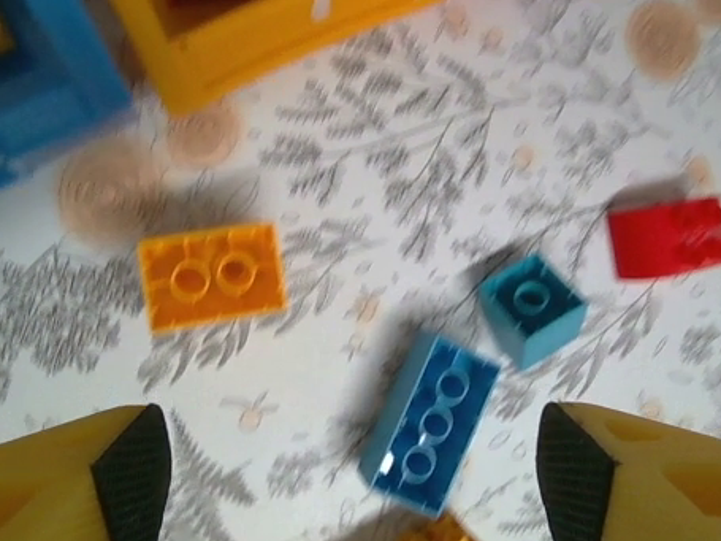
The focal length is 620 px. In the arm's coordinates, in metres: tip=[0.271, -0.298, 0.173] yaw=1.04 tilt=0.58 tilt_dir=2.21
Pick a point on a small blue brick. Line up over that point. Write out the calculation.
Small blue brick: pixel (534, 306)
Going straight down, the gripper lands at: (254, 323)
Gap right in the picture ≈ 0.113 m
Gap up in the picture ≈ 0.004 m
Picture right, in the arm's axes = (cos(yaw), sin(yaw)) = (cos(1.04), sin(1.04)) = (0.506, 0.862)
Picture up, in the arm's axes = (-sin(yaw), cos(yaw)) = (-0.862, 0.506)
Move = gap right * picture right + gap up * picture up = 0.113 * (0.506, 0.862) + 0.004 * (-0.862, 0.506) = (0.054, 0.099) m
New position = tip + move = (0.271, -0.298) + (0.054, 0.099) = (0.325, -0.199) m
Distance to move = sqrt(0.054^2 + 0.099^2) = 0.113 m
Lined up before the move (within 0.02 m)? 0.113 >= 0.02, so no
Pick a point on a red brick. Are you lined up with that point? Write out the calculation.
Red brick: pixel (671, 238)
Going straight down, the gripper lands at: (254, 323)
Gap right in the picture ≈ 0.181 m
Gap up in the picture ≈ 0.031 m
Picture right, in the arm's axes = (cos(yaw), sin(yaw)) = (cos(1.04), sin(1.04)) = (0.506, 0.862)
Picture up, in the arm's axes = (-sin(yaw), cos(yaw)) = (-0.862, 0.506)
Move = gap right * picture right + gap up * picture up = 0.181 * (0.506, 0.862) + 0.031 * (-0.862, 0.506) = (0.065, 0.172) m
New position = tip + move = (0.271, -0.298) + (0.065, 0.172) = (0.336, -0.126) m
Distance to move = sqrt(0.065^2 + 0.172^2) = 0.184 m
Lined up (within 0.02 m)? 0.184 >= 0.02, so no
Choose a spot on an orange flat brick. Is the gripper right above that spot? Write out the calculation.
Orange flat brick: pixel (209, 275)
Going straight down, the gripper lands at: (254, 323)
Gap right in the picture ≈ -0.018 m
Gap up in the picture ≈ 0.021 m
Picture right, in the arm's axes = (cos(yaw), sin(yaw)) = (cos(1.04), sin(1.04)) = (0.506, 0.862)
Picture up, in the arm's axes = (-sin(yaw), cos(yaw)) = (-0.862, 0.506)
Move = gap right * picture right + gap up * picture up = -0.018 * (0.506, 0.862) + 0.021 * (-0.862, 0.506) = (-0.027, -0.005) m
New position = tip + move = (0.271, -0.298) + (-0.027, -0.005) = (0.244, -0.303) m
Distance to move = sqrt((-0.027)^2 + (-0.005)^2) = 0.027 m
Lined up (within 0.02 m)? 0.027 >= 0.02, so no
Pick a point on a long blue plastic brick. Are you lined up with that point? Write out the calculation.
Long blue plastic brick: pixel (431, 421)
Going straight down, the gripper lands at: (254, 323)
Gap right in the picture ≈ 0.067 m
Gap up in the picture ≈ -0.039 m
Picture right, in the arm's axes = (cos(yaw), sin(yaw)) = (cos(1.04), sin(1.04)) = (0.506, 0.862)
Picture up, in the arm's axes = (-sin(yaw), cos(yaw)) = (-0.862, 0.506)
Move = gap right * picture right + gap up * picture up = 0.067 * (0.506, 0.862) + (-0.039) * (-0.862, 0.506) = (0.068, 0.038) m
New position = tip + move = (0.271, -0.298) + (0.068, 0.038) = (0.339, -0.260) m
Distance to move = sqrt(0.068^2 + 0.038^2) = 0.078 m
Lined up (within 0.02 m)? 0.078 >= 0.02, so no
